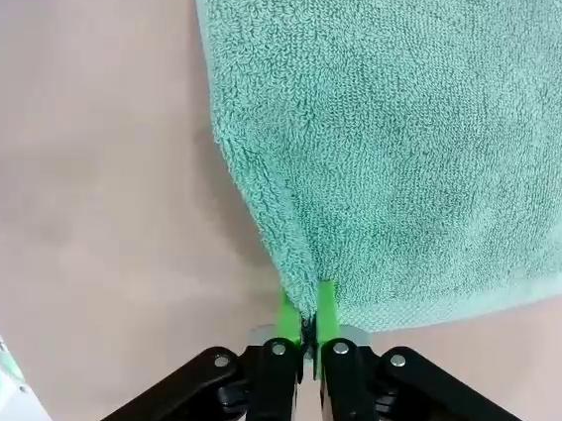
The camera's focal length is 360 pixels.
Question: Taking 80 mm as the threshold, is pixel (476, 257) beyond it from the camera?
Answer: Yes.

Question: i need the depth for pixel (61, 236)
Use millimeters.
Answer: 139 mm.

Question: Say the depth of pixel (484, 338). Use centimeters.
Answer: 17.2 cm.

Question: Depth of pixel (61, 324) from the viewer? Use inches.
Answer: 6.2 in.

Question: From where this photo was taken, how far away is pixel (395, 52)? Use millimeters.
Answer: 107 mm.

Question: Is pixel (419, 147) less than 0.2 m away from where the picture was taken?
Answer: Yes.

